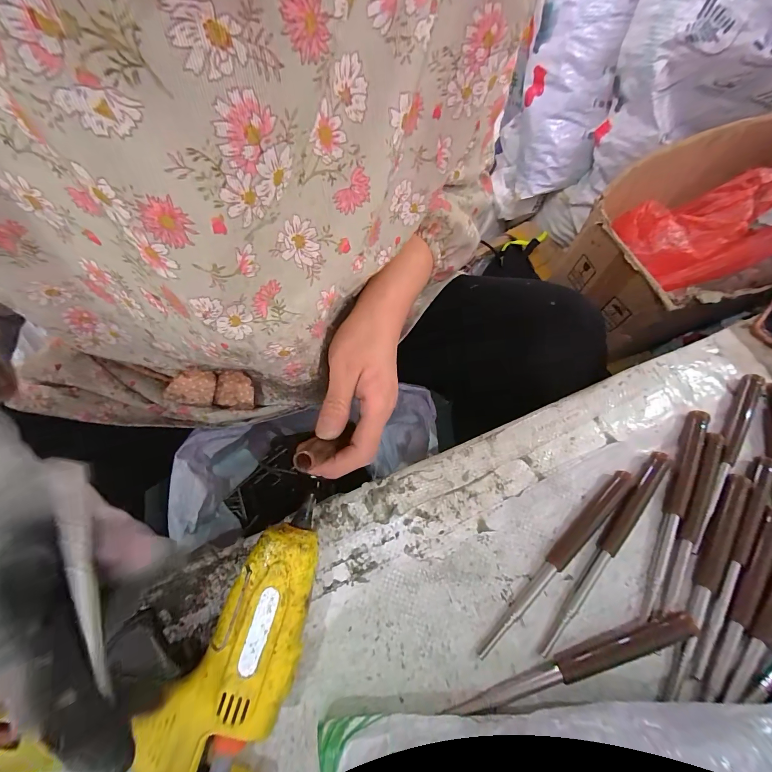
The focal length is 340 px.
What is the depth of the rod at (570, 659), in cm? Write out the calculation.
Edges: (443, 713), (691, 618)
Actual size ≈ 17.6 cm
Size in the image = √((691 − 443)² + (713 − 618)²) = 266 px
Distance from the camera = focal length × actual size ÷ size in the image = 340 × 17.6 ÷ 266 = 22.5 cm
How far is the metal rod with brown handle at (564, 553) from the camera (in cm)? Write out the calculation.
Edges: (629, 473), (476, 654)
Actual size ≈ 17.6 cm
Size in the image = √((629 − 476)² + (654 − 473)²) = 237 px
Distance from the camera = focal length × actual size ÷ size in the image = 340 × 17.6 ÷ 237 = 25.2 cm
